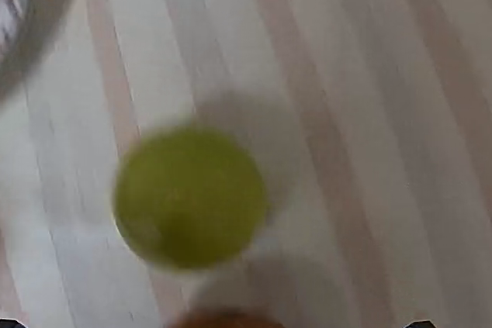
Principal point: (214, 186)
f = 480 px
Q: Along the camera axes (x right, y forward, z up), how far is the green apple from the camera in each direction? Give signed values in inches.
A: (-0.3, 5.7, 0.0)
